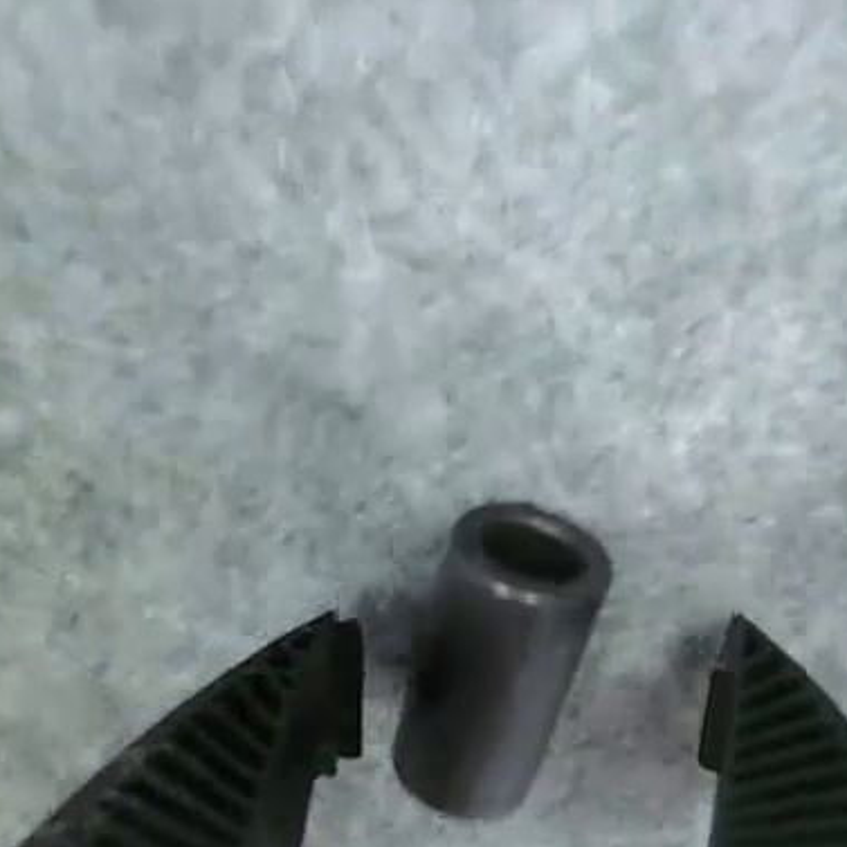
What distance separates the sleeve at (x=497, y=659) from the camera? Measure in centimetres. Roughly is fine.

10 centimetres, roughly.

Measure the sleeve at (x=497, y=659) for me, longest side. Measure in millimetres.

I'd put the sleeve at (x=497, y=659) at 35 millimetres.

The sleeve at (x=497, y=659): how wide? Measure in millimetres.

Best guess: 17 millimetres.

